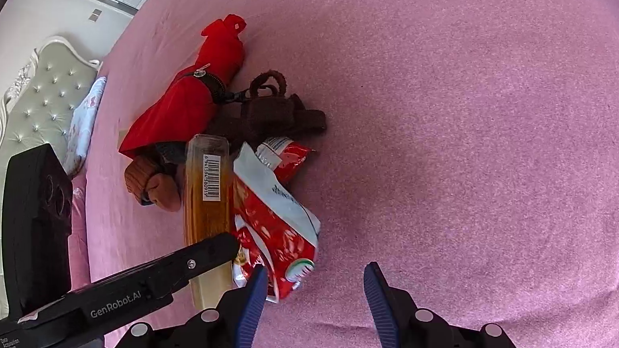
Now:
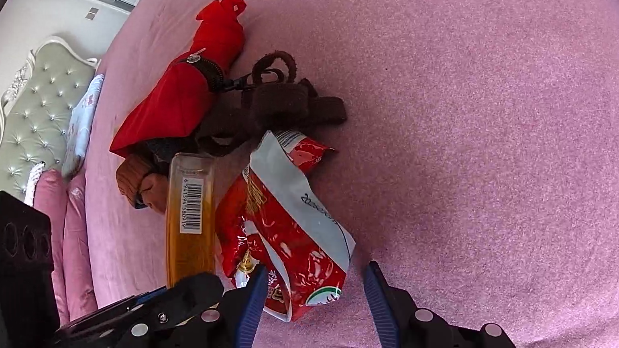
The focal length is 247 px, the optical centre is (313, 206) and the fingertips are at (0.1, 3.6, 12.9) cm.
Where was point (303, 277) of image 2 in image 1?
[281, 253]
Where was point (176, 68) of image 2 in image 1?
[183, 81]
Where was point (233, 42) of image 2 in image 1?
[234, 58]
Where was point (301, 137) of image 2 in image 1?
[288, 142]
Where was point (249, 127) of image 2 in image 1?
[246, 133]
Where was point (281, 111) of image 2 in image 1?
[273, 120]
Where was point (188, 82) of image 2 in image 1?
[194, 94]
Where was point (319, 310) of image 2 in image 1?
[301, 290]
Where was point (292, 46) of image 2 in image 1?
[284, 64]
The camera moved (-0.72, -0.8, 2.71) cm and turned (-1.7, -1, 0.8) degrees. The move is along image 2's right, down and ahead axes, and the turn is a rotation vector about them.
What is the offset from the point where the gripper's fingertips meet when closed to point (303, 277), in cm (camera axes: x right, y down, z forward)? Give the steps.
Match in image 1: (281, 253)
Lens distortion: small
With the camera's turn undone = (281, 253) rotated by (1.7, 1, -0.8) degrees = (286, 246)
Parallax in y = 246 − 277 = -31 px
Pixels from centre = 246 − 206 = 40 px
Depth = (focal length × move down − pixels from centre × move ahead) ÷ parallax = (247 × (-0.8) − 40 × 2.71) ÷ (-31) = (-197.6 − 108.4) ÷ (-31) = -306 ÷ (-31) = 9.9 cm
Right of the camera = (x − centre x) × depth ÷ focal length = (303 − 313) × 9.9 ÷ 247 = -0.4 cm
Down from the camera = (y − centre y) × depth ÷ focal length = (277 − 206) × 9.9 ÷ 247 = 2.8 cm
Offset = (right, down, depth) − fingertips = (-0.4, 2.8, 9.9) − (0.1, 3.6, 12.9) = (-0.5, -0.8, -3.0) cm
Would closing now pinch that exact spot? maybe
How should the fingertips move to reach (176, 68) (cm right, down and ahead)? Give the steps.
Match in image 1: (183, 81)
Lens distortion: too large to triangulate
Depth ≈ 13.0 cm
Right of the camera ≈ -9.5 cm
Down from the camera ≈ -9.5 cm
Offset = (right, down, depth) − fingertips = (-9.5, -9.5, 13.0) − (0.1, 3.6, 12.9) = (-9.6, -13.1, 0.1) cm
Would closing now pinch that exact spot? no
